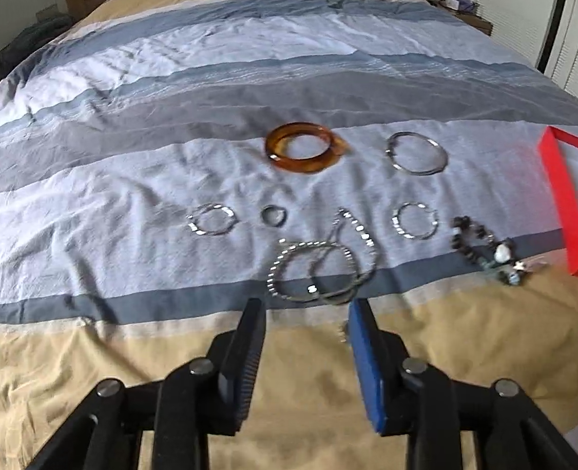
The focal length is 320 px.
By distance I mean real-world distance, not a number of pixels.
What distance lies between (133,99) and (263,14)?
52.6 centimetres

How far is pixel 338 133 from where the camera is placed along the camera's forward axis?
340 mm

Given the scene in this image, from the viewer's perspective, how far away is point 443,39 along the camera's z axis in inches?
24.22

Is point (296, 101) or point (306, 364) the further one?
point (296, 101)

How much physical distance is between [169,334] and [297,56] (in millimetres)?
501

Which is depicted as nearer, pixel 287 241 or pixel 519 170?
pixel 287 241

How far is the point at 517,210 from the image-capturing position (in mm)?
261

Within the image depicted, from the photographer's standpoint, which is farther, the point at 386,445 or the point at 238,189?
the point at 238,189

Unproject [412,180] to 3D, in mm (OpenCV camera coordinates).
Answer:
(121, -53, 290)

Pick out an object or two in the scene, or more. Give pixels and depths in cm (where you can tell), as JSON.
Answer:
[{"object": "dark beaded bracelet", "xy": [492, 248]}, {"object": "silver bangle", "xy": [416, 153]}, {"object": "amber bangle", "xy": [305, 147]}, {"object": "red box", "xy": [554, 171], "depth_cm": 27.2}]

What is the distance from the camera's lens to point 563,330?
18.1 cm

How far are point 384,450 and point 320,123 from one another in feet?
1.080

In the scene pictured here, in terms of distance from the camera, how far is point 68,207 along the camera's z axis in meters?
0.283

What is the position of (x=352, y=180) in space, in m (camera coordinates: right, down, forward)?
(0.061, -0.052, 0.294)

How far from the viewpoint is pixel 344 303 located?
22.2cm

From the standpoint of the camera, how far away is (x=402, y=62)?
47.8cm

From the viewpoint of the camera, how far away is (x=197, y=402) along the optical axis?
0.213 ft

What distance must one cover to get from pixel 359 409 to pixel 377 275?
104 millimetres
